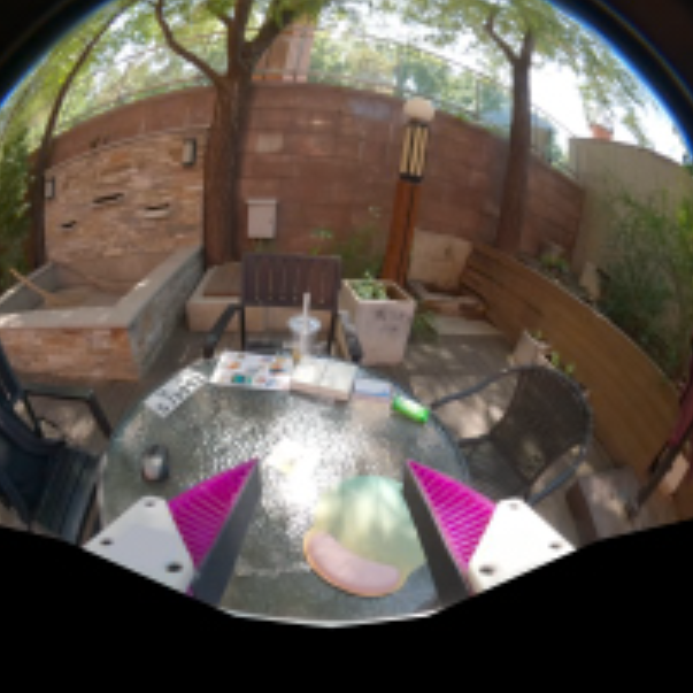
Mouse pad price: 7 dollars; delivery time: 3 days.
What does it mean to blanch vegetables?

Boil briefly, then chill in ice water.

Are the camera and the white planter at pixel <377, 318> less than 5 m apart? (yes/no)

yes

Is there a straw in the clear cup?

Yes, there is a straw.

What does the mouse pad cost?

The mouse pad costs 7 dollars.

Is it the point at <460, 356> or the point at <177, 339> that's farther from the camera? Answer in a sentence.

That would be the point at <460, 356>.

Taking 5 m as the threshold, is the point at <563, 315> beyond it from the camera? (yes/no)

no

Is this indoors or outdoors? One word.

Outdoors

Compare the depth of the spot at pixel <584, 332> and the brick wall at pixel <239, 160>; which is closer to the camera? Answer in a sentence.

The spot at pixel <584, 332> is closer.

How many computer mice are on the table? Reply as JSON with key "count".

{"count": 1}

